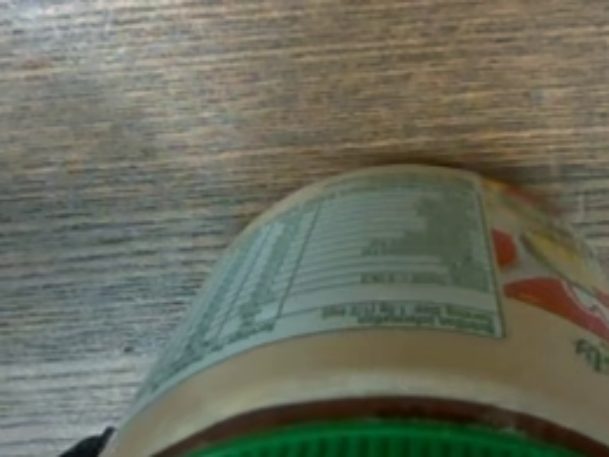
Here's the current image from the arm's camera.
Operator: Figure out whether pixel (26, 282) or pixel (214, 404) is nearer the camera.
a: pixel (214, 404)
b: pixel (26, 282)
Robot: a
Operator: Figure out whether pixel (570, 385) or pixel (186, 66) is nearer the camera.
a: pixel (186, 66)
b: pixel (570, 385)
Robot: b
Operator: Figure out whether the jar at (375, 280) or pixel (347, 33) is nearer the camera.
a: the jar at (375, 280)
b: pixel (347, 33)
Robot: a
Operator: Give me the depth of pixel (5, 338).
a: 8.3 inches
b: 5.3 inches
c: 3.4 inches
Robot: b
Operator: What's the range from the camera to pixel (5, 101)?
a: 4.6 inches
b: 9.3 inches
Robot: a
